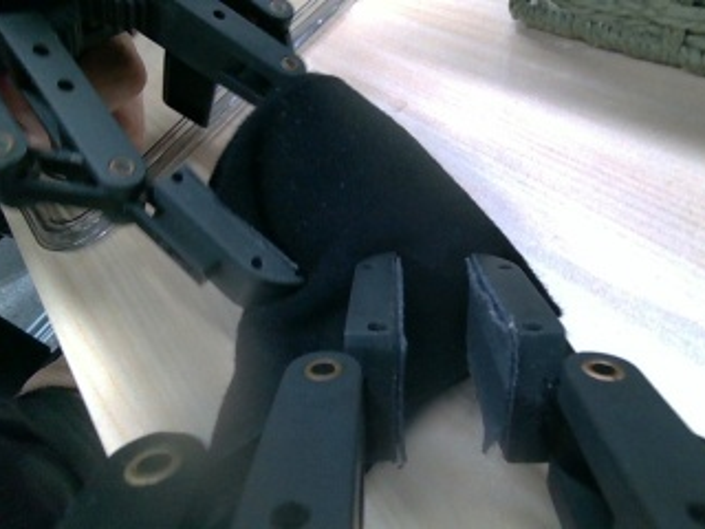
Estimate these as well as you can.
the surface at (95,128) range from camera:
11.0cm
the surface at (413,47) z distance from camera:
18.7cm
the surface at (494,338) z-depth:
7.6cm
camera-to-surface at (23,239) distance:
23.4cm
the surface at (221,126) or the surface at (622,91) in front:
The surface at (622,91)
